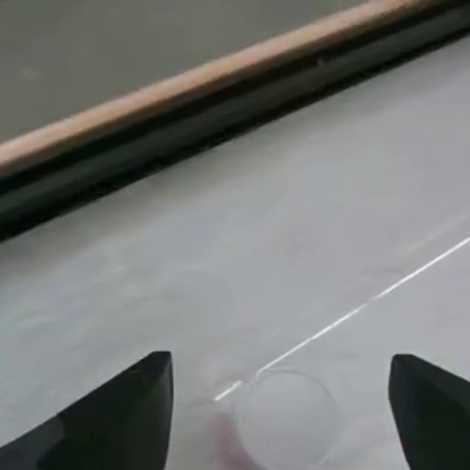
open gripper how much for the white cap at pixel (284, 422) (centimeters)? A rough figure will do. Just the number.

4

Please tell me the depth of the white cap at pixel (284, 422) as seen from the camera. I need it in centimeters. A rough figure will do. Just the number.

18

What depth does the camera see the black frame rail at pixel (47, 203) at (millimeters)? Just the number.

201

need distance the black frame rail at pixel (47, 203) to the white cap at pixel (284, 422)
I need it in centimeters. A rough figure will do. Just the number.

13

